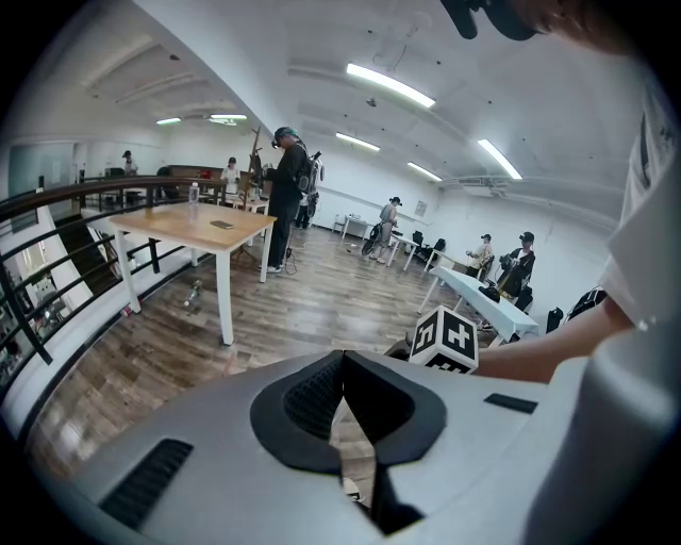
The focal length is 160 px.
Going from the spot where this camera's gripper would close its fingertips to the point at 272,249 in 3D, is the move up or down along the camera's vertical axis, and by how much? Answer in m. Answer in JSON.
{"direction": "up", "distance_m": 0.330}

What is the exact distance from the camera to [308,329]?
135.2 centimetres

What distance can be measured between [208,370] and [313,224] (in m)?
5.346

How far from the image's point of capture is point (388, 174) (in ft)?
16.486

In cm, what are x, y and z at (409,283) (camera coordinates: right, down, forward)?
(144.5, 25.1, 329.4)

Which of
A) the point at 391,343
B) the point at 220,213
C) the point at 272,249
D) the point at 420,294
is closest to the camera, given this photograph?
the point at 220,213

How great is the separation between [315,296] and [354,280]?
3.026 feet

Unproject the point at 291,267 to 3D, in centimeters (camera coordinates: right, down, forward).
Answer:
(-75.2, -6.4, 231.7)

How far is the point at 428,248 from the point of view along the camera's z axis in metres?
5.365

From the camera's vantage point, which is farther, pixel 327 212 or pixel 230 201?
pixel 327 212

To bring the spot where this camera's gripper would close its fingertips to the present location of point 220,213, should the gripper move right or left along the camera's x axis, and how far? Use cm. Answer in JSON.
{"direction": "left", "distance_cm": 101.1}

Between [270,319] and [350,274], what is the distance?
5.563 ft

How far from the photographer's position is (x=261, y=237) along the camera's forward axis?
120.35 inches

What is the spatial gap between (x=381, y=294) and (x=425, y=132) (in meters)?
3.977

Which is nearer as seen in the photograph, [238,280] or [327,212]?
[238,280]

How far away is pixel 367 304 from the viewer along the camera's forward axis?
2.027 metres

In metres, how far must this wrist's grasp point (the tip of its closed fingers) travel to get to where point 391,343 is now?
1.605

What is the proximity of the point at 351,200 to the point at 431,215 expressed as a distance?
10.510 ft

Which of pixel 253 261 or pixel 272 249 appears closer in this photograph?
pixel 272 249

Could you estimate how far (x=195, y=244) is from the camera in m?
0.614

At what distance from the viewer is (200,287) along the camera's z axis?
4.142 ft

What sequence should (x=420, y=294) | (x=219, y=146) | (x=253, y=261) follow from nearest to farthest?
(x=253, y=261) < (x=420, y=294) < (x=219, y=146)

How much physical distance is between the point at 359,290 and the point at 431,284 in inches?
96.18

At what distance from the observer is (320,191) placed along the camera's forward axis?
16.811 feet

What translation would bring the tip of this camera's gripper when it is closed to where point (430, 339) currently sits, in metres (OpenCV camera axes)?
(0.097, 0.026, 0.058)

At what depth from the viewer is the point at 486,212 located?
3587 millimetres

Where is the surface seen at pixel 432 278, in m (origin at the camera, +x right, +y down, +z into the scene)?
(2.662, 0.187, 4.351)
